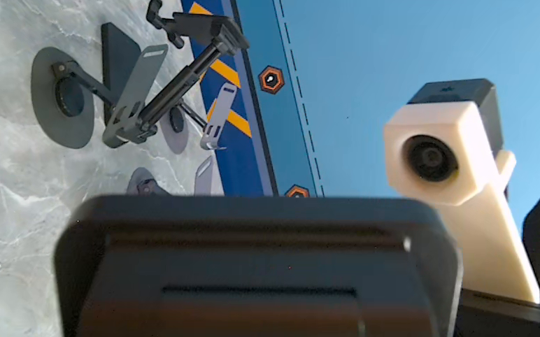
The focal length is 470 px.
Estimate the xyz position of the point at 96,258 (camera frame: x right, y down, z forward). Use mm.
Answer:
(-28, 13, 77)

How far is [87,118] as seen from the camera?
430 mm

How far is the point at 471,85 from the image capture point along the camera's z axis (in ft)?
0.61

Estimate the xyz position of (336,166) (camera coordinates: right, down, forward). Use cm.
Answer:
(10.9, -0.9, 79.5)

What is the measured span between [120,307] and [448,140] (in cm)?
14.1

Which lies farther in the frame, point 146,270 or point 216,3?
point 216,3

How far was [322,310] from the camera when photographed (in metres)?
0.07

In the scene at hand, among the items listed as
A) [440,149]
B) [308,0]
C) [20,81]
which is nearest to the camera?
[440,149]

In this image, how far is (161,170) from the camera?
0.57m

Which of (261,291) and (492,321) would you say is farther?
(492,321)

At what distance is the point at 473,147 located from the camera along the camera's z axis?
175 mm

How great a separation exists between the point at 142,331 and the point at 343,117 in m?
0.73

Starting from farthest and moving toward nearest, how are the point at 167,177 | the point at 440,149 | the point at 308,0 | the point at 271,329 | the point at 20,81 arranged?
the point at 308,0 > the point at 167,177 > the point at 20,81 > the point at 440,149 > the point at 271,329

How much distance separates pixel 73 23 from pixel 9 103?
124mm

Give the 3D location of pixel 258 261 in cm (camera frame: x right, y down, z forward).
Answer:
(-0.2, 1.3, 7.4)

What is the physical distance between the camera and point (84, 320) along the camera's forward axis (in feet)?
0.22

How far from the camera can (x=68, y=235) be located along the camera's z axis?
0.08 metres

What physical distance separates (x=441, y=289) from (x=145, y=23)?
1.867 feet

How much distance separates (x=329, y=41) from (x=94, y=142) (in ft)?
1.49

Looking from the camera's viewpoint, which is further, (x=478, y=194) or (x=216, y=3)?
(x=216, y=3)

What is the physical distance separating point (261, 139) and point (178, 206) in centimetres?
73.3

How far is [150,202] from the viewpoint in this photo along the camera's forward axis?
8.0 cm

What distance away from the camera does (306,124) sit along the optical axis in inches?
31.23
